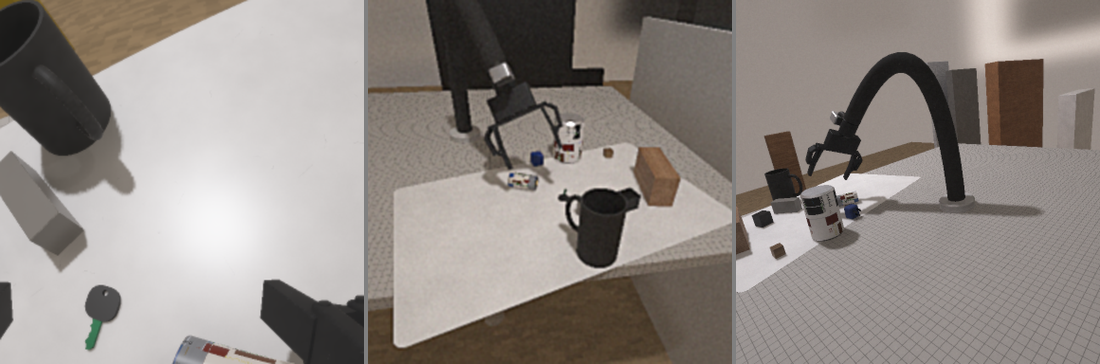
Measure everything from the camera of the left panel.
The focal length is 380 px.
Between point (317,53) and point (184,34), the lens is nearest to point (317,53).
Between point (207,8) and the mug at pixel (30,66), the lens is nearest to the mug at pixel (30,66).
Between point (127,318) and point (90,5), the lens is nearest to point (127,318).
